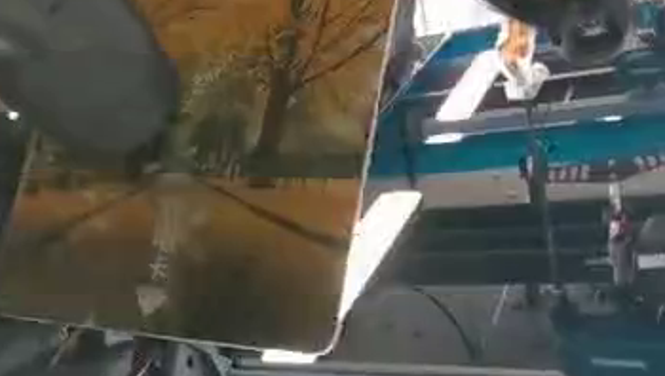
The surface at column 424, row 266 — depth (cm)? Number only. 326.9
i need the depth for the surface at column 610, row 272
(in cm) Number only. 203.4
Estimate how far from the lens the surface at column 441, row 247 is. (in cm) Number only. 330.8
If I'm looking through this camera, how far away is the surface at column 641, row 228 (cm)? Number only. 193.4
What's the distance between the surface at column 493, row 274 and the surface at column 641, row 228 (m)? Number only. 1.240
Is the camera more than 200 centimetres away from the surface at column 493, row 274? yes
